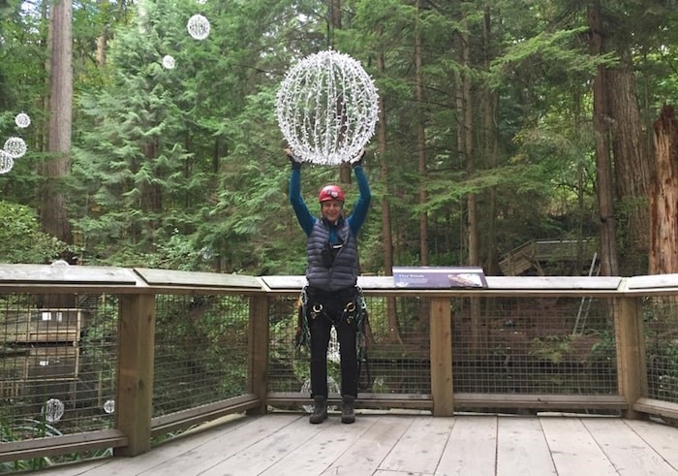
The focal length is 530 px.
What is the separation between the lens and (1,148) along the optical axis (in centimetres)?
1262

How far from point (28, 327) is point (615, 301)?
385cm

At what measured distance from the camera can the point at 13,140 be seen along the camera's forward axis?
11594 millimetres

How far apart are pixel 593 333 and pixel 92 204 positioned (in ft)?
47.3

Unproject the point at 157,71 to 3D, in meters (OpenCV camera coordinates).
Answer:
(-5.05, -4.64, 14.84)

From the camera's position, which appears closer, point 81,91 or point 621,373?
point 621,373

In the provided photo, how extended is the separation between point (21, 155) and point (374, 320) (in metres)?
10.9

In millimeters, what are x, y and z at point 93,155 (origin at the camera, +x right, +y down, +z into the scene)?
(-6738, -2259, 14633)

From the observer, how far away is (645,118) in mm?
11500

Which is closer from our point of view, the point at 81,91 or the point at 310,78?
the point at 310,78

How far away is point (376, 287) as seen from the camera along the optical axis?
3932mm

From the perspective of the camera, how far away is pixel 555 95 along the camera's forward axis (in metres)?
10.1

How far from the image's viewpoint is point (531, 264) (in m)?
11.9

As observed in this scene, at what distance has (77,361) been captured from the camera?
298 cm

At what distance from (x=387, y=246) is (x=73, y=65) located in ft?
45.0

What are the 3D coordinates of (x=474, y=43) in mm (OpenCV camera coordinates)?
(2480, -3574, 9789)

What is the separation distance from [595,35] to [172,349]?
343 inches

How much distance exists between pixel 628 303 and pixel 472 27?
7.29 metres

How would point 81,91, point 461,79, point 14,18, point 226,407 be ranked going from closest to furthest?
point 226,407 → point 461,79 → point 14,18 → point 81,91

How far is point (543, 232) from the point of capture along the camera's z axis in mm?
11750

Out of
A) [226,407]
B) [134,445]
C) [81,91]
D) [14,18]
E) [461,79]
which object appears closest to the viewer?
[134,445]

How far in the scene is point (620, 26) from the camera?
29.0ft
